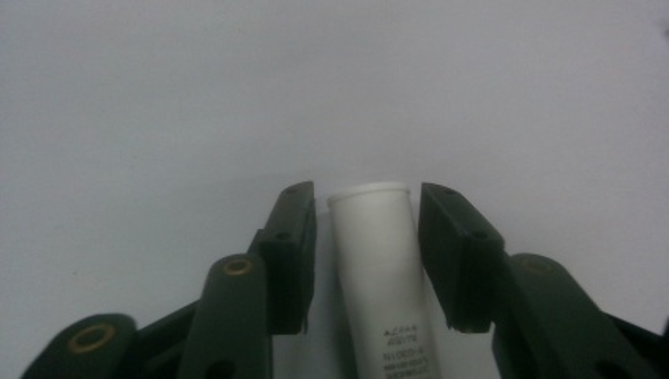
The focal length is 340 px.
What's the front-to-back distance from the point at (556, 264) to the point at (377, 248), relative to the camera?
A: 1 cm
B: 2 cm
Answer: B
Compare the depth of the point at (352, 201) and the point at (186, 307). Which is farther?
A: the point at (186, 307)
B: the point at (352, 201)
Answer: B
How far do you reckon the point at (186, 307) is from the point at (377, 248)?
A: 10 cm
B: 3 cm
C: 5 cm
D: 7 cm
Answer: C
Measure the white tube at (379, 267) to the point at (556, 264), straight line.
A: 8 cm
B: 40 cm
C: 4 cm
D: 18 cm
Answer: C
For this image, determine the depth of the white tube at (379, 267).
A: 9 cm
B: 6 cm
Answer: A
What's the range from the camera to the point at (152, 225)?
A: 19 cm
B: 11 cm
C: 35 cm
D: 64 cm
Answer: B
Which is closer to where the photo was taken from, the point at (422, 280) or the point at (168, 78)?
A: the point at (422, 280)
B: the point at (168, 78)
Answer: A
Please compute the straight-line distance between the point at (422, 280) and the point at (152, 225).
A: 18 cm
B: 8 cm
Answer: B
